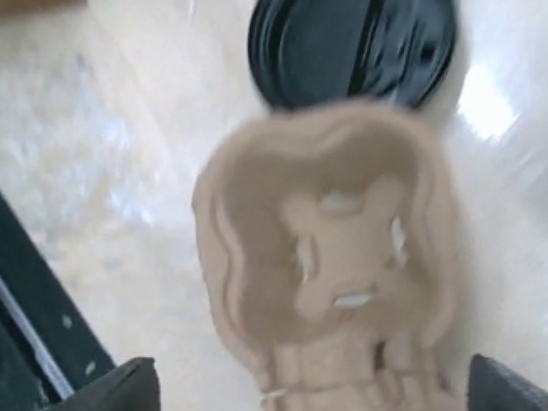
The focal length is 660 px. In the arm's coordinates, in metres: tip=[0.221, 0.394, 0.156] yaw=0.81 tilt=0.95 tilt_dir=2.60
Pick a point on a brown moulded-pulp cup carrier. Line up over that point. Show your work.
Brown moulded-pulp cup carrier: at (324, 205)
Where the gripper would land: (398, 348)
Offset right in the image ≈ -0.037 m
Offset up in the image ≈ 0.062 m
Image right, in the arm's axes = (cos(yaw), sin(yaw)) = (cos(0.81), sin(0.81)) = (0.689, 0.724)
Image up, in the arm's axes = (-sin(yaw), cos(yaw)) = (-0.724, 0.689)
Move = offset right × image right + offset up × image up = -0.037 × (0.689, 0.724) + 0.062 × (-0.724, 0.689) = (-0.070, 0.016) m
Goal = tip + move = (0.221, 0.394) + (-0.070, 0.016) = (0.151, 0.410) m
Length of the move = √((-0.070)² + 0.016²) = 0.072 m
Lined up before the move (within 0.02 m)? 0.072 ≥ 0.02, so no
